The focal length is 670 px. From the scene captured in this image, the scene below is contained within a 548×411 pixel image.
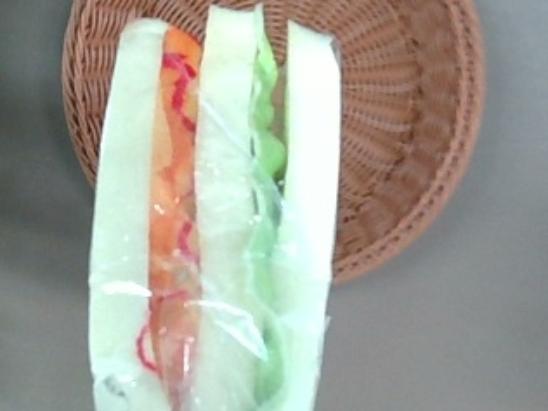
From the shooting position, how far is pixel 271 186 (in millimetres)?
122

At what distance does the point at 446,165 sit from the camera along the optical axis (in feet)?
1.519

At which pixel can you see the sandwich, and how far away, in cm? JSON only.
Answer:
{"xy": [212, 323], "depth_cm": 11.2}

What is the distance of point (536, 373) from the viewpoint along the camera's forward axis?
22.06 inches

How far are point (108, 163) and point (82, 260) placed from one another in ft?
1.564

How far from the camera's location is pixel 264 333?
0.372ft

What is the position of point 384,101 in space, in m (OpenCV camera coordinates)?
(0.081, -0.076, 0.500)

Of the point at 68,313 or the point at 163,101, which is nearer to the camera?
the point at 163,101

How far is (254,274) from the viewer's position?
11.7cm

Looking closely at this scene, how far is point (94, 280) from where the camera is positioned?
11.6 centimetres

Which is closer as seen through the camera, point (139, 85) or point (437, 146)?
point (139, 85)

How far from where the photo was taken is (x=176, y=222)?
0.118 metres

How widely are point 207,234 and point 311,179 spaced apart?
23 mm

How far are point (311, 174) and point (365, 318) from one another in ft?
1.491

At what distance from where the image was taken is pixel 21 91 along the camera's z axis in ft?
1.778

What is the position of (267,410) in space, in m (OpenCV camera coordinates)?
(-0.001, 0.034, 0.109)

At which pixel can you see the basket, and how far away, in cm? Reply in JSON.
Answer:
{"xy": [391, 30], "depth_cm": 48.7}

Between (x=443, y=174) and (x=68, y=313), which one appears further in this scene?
(x=68, y=313)
